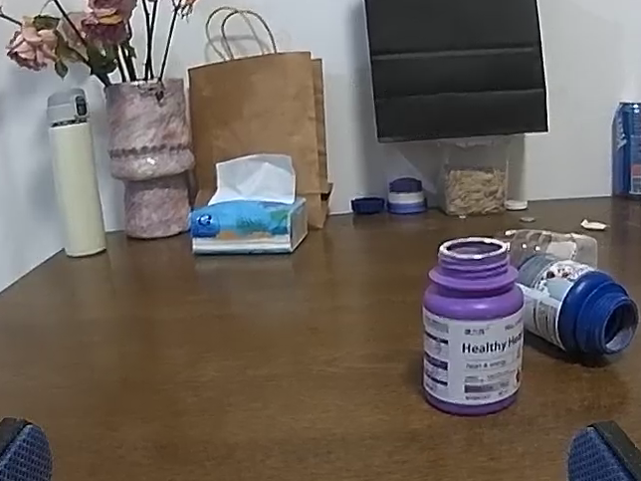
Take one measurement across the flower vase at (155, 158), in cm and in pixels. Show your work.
Real size ≈ 12.7 cm
Edges: (111, 162), (193, 156)
Size in pixels = √((193 − 111)² + (162 − 156)²) = 82 px
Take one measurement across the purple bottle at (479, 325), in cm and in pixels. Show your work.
Real size ≈ 6.0 cm
Edges: (423, 325), (521, 326)
Size in pixels = √((521 − 423)² + (326 − 325)²) = 98 px
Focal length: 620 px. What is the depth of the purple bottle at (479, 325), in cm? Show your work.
Distance from the camera = focal length × real size ÷ size in pixels = 620 × 6.0 ÷ 98 = 38.0 cm
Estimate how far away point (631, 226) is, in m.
0.777
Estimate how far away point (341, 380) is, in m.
0.430
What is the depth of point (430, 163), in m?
1.001
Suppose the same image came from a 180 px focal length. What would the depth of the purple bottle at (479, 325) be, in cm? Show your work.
Distance from the camera = focal length × real size ÷ size in pixels = 180 × 6.0 ÷ 98 = 11.0 cm
